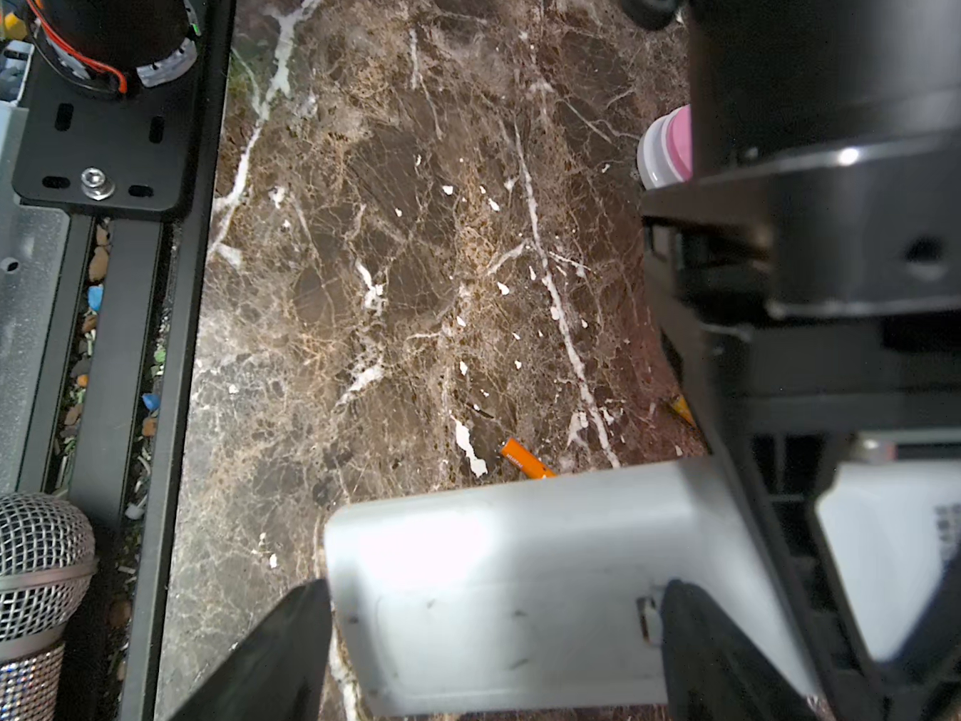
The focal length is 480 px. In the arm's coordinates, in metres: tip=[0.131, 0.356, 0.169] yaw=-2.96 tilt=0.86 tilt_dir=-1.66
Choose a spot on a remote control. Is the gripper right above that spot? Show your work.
Remote control: pixel (516, 583)
Where the gripper would land: (473, 606)
Gap right in the picture: about 0.008 m
Gap up in the picture: about 0.005 m
Picture right, in the arm's axes = (cos(yaw), sin(yaw)) = (cos(-2.96), sin(-2.96)) = (-0.984, -0.181)
Picture up, in the arm's axes = (-sin(yaw), cos(yaw)) = (0.181, -0.984)
Move = gap right * picture right + gap up * picture up = 0.008 * (-0.984, -0.181) + 0.005 * (0.181, -0.984) = (-0.007, -0.006) m
New position = tip + move = (0.131, 0.356) + (-0.007, -0.006) = (0.124, 0.350) m
Distance to move = sqrt((-0.007)^2 + (-0.006)^2) = 0.009 m
Lined up (within 0.02 m)? 0.009 < 0.02, so yes
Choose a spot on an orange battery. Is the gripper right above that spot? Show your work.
Orange battery: pixel (525, 458)
Where the gripper would land: (473, 606)
Gap right in the picture: about 0.069 m
Gap up in the picture: about 0.047 m
Picture right, in the arm's axes = (cos(yaw), sin(yaw)) = (cos(-2.96), sin(-2.96)) = (-0.984, -0.181)
Picture up, in the arm's axes = (-sin(yaw), cos(yaw)) = (0.181, -0.984)
Move = gap right * picture right + gap up * picture up = 0.069 * (-0.984, -0.181) + 0.047 * (0.181, -0.984) = (-0.059, -0.059) m
New position = tip + move = (0.131, 0.356) + (-0.059, -0.059) = (0.072, 0.297) m
Distance to move = sqrt((-0.059)^2 + (-0.059)^2) = 0.083 m
Lined up (within 0.02 m)? 0.083 >= 0.02, so no
